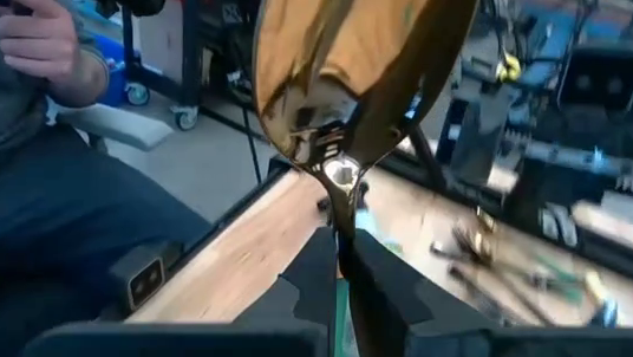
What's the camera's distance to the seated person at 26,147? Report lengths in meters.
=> 0.602 meters
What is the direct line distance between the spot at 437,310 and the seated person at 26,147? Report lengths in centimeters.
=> 73.0 centimeters
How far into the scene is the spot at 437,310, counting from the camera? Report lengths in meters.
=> 0.063 meters
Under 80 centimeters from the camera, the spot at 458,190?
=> Yes
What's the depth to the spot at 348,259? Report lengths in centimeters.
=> 9.1 centimeters
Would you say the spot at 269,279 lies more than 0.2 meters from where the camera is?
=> Yes
